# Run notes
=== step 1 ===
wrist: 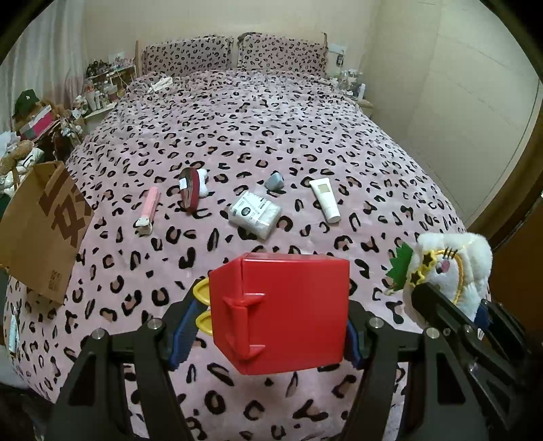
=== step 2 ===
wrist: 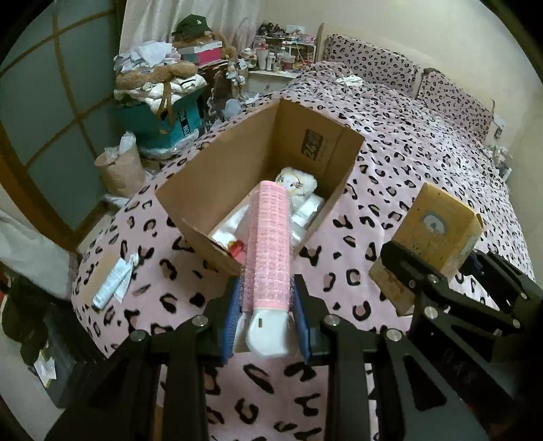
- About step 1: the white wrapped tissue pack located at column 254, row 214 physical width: 0.08 m
